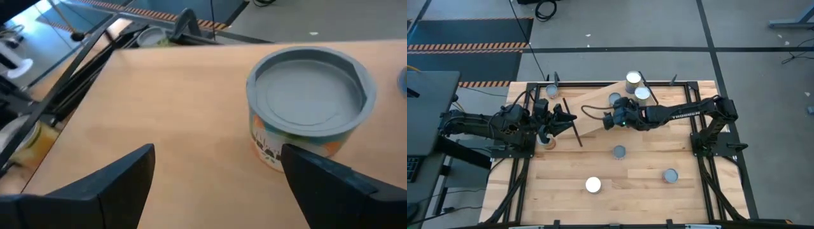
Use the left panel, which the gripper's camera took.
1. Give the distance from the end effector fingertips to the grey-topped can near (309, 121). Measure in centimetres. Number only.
4.7
